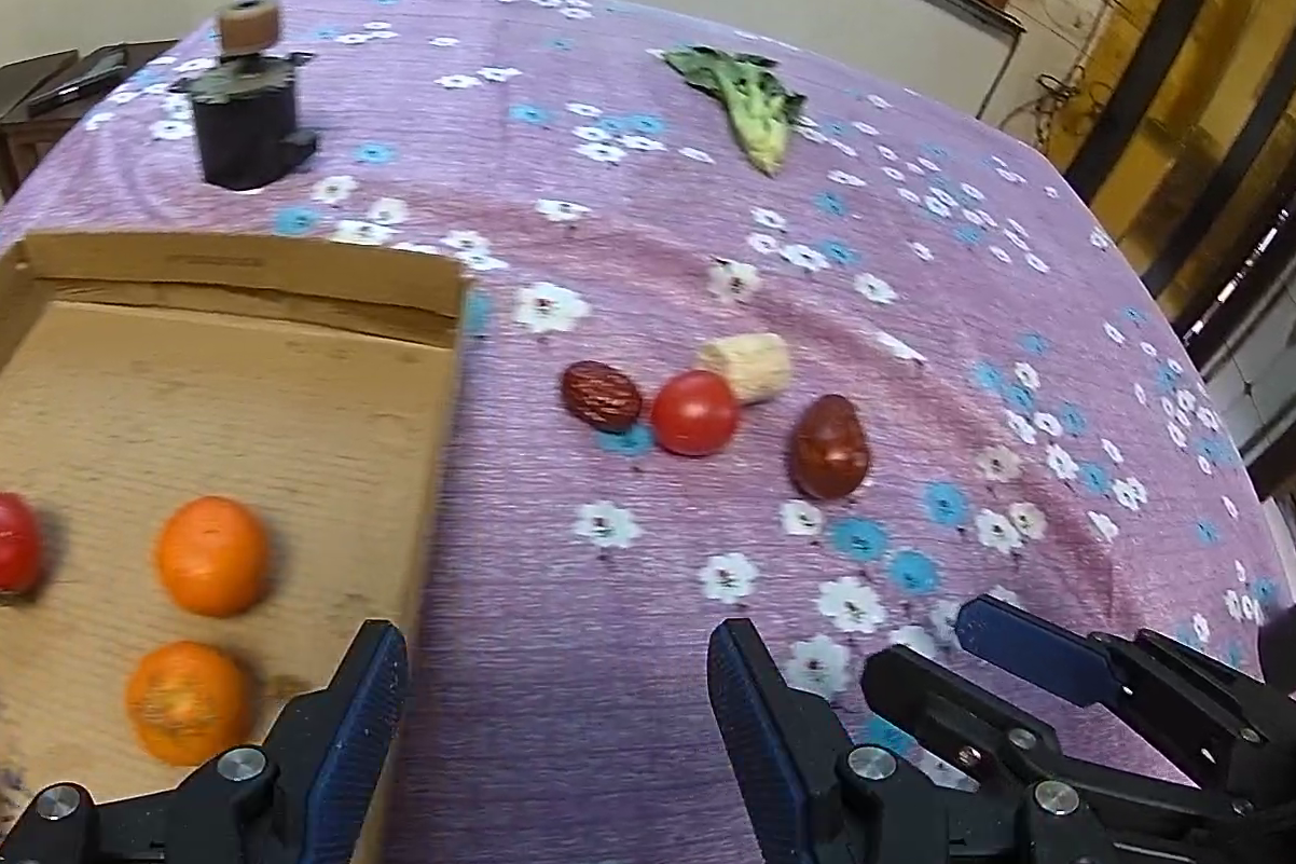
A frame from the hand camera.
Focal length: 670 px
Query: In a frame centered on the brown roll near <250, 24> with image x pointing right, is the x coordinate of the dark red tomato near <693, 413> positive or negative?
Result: positive
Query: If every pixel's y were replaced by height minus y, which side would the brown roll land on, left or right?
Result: left
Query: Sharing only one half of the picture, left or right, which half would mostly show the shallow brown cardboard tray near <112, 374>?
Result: left
